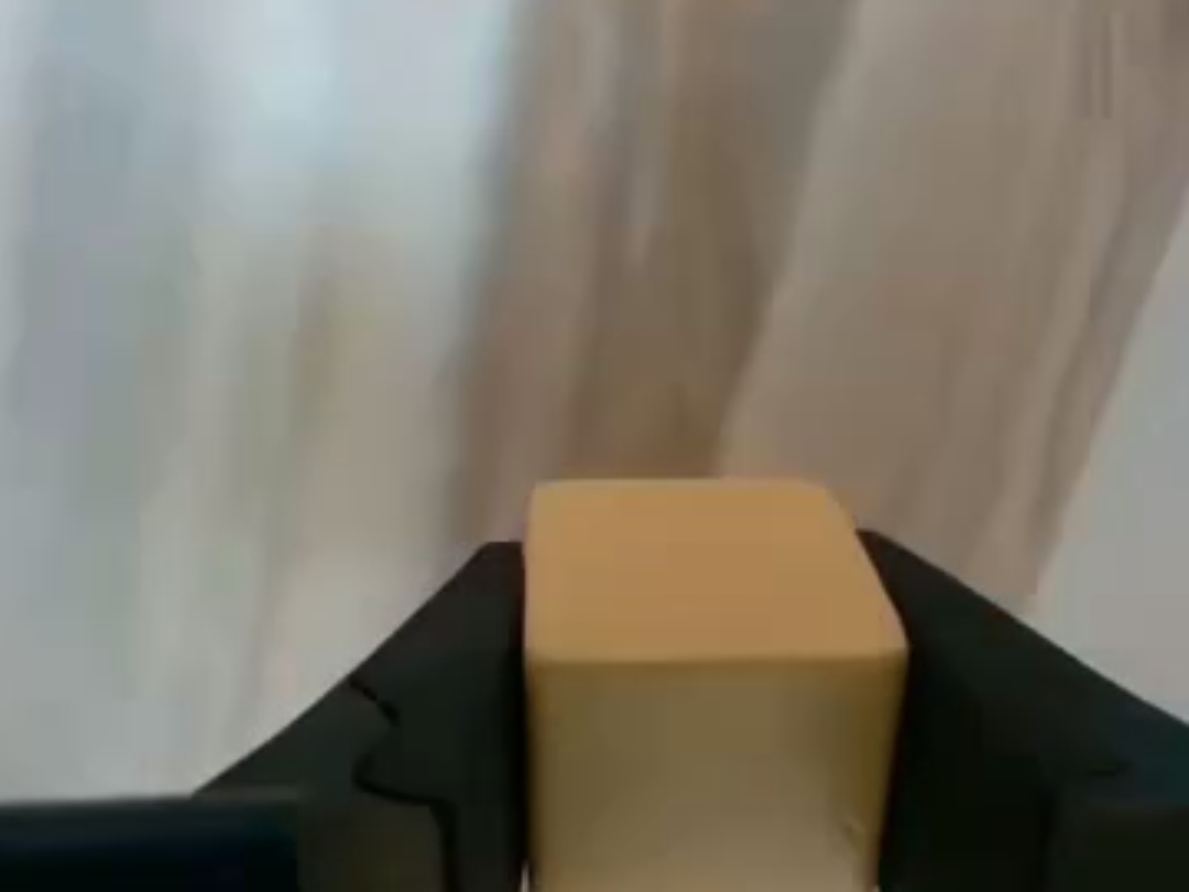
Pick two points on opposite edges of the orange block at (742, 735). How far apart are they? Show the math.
Physical size ≈ 2.8 cm
Opposite edges: (531, 733), (894, 737)
Size in pixels = √((894 − 531)² + (737 − 733)²) = 363 px
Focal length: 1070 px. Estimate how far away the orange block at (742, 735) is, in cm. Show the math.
Depth = focal length × physical size ÷ size in pixels = 1070 × 2.8 ÷ 363 = 8.3 cm
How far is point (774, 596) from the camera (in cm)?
8.3
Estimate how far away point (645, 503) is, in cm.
9.6
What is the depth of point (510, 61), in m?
0.121
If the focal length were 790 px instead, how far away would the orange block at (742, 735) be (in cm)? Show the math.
Depth = focal length × physical size ÷ size in pixels = 790 × 2.8 ÷ 363 = 6.1 cm
